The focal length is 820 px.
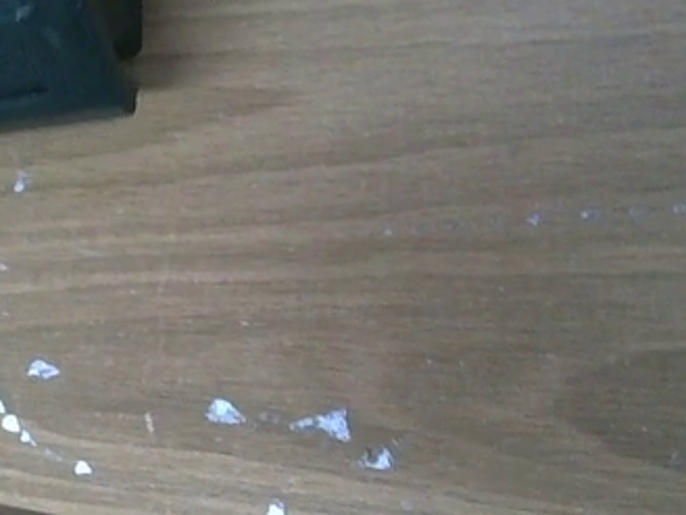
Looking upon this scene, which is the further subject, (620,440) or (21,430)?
(21,430)

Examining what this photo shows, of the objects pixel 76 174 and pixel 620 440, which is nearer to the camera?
pixel 620 440

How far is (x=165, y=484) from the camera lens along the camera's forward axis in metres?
0.180

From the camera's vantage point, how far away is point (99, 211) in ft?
0.645

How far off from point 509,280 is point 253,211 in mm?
58

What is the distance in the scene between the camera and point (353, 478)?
0.561ft

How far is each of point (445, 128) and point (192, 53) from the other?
0.064 meters

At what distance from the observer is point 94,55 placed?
162mm

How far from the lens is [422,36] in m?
0.186

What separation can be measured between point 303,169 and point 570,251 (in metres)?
0.059

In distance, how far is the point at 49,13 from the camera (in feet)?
0.511

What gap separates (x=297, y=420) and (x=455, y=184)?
0.060 meters

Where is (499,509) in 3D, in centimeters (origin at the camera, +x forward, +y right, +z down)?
(16.4, 3.1, 5.0)

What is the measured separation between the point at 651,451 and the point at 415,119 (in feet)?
0.268

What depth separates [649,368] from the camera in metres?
0.163

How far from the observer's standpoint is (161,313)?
0.188 metres

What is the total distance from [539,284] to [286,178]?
5.9 centimetres

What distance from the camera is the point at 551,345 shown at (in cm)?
16.8

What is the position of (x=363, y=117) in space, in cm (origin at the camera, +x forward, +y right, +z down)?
(18.6, 0.4, -3.0)

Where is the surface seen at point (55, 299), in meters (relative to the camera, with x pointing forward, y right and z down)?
(0.195, -0.071, 0.010)
